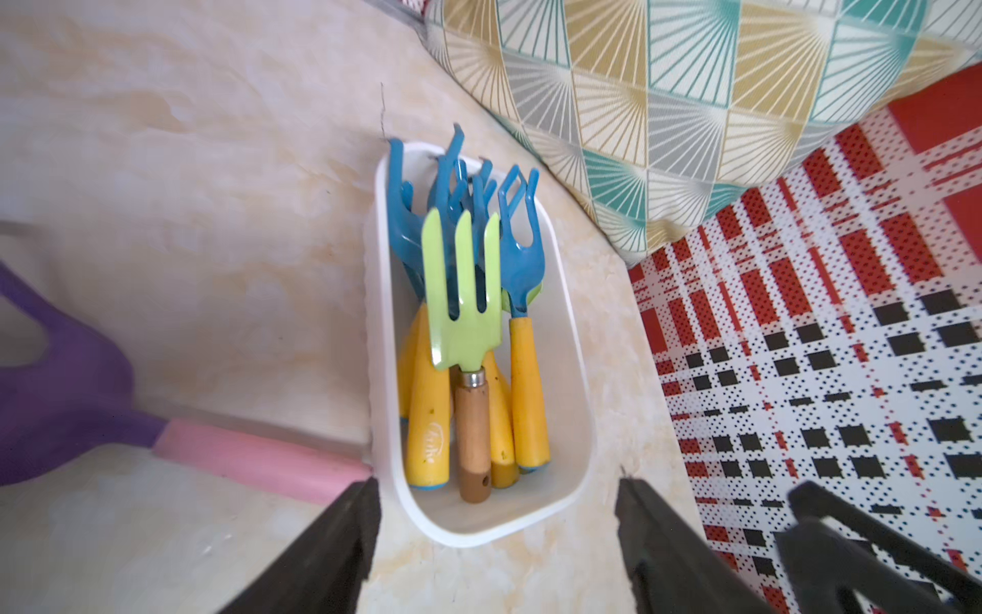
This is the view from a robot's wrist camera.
gripper right or left of the yellow handle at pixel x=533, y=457?
Answer:
Left.
Is it at most 3.1 inches in a straight line from the gripper's fingertips to the white storage box at pixel x=516, y=500?
Answer:
No.
